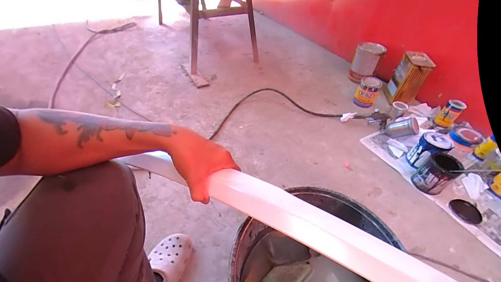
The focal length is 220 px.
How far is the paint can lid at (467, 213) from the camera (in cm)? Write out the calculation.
Edge pixels: (450, 200), (480, 223)
Physical size ~ 13.3 cm
Size in the image = sqrt((480 - 450)**2 + (223 - 200)**2) = 38 px
Depth = focal length * physical size / size in the image = 220 * 13.3 / 38 = 77.0 cm
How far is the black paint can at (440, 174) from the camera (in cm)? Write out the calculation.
Edge pixels: (420, 190), (453, 157)
Physical size ~ 17.8 cm
Size in the image = sqrt((453 - 420)**2 + (190 - 157)**2) = 47 px
Depth = focal length * physical size / size in the image = 220 * 17.8 / 47 = 83.3 cm
